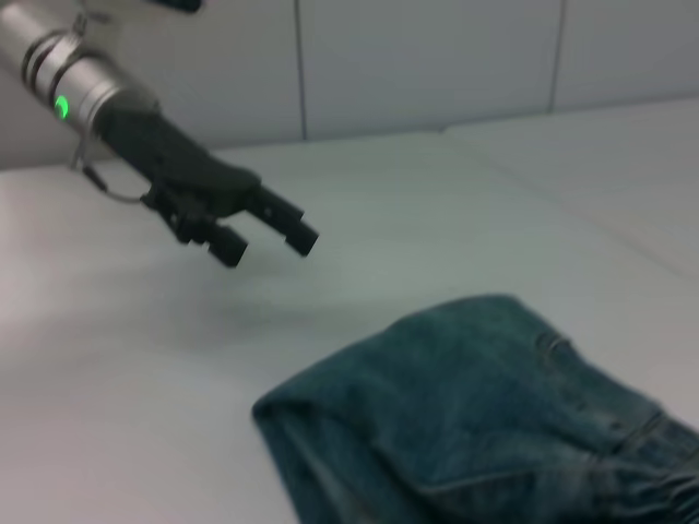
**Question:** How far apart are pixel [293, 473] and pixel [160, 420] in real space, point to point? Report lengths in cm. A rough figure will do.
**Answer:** 10 cm

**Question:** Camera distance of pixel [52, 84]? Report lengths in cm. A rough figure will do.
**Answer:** 46 cm

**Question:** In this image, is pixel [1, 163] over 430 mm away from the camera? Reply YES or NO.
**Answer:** YES

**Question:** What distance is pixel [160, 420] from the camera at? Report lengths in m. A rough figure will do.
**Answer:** 0.40 m

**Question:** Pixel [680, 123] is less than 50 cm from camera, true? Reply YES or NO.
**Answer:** NO

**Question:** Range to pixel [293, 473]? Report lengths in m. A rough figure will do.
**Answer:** 0.36 m

